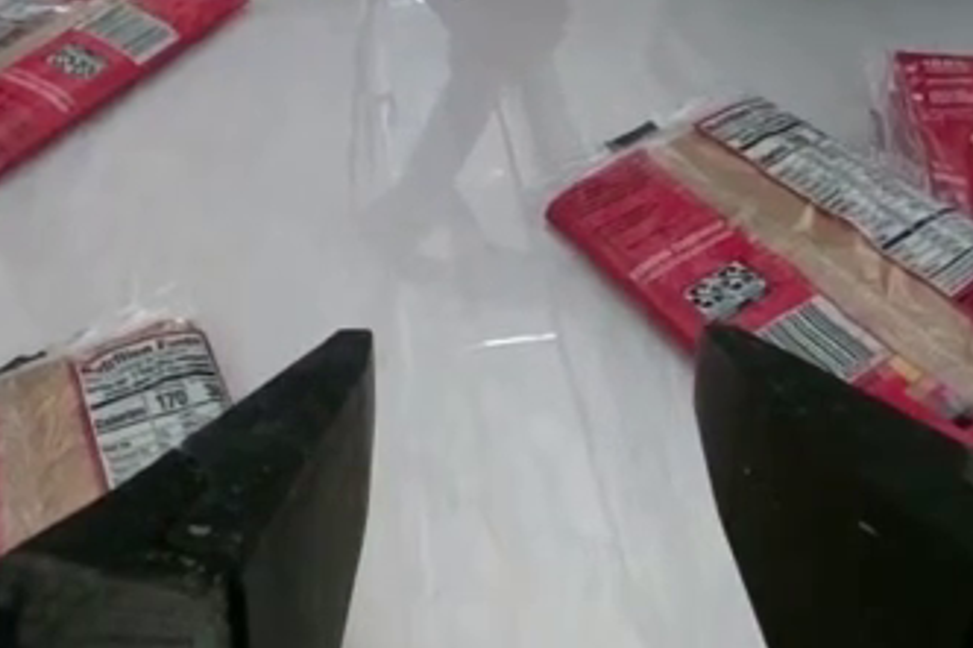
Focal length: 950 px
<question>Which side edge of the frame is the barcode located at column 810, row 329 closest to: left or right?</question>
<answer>right</answer>
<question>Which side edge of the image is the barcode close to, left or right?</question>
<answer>right</answer>
